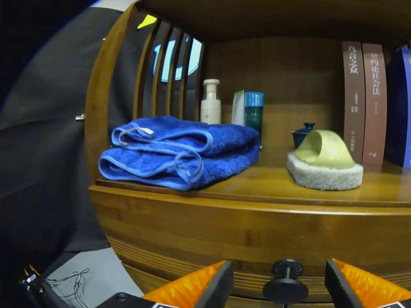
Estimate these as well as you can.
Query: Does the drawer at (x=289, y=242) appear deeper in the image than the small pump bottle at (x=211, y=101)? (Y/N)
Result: N.
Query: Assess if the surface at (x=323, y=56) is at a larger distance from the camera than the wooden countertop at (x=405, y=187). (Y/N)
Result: Y.
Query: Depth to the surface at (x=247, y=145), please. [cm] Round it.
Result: 28 cm.
